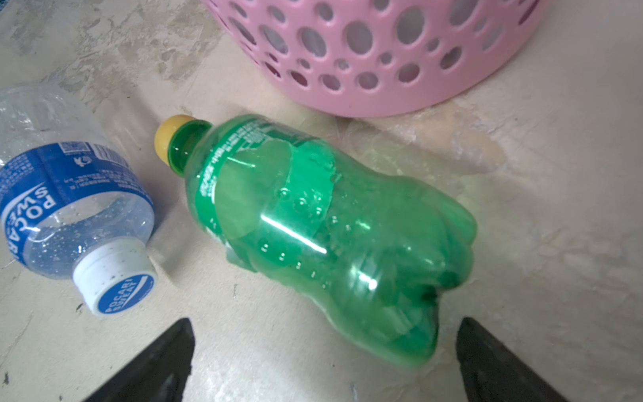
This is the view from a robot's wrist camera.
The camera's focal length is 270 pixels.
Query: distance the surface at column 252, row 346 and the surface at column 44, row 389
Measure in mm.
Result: 145
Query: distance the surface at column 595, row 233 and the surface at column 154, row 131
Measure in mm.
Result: 274
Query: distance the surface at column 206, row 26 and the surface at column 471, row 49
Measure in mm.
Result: 219
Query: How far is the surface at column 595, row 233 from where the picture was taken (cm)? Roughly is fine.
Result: 11
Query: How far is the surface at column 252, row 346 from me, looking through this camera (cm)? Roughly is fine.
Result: 14
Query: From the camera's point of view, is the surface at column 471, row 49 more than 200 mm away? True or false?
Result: False
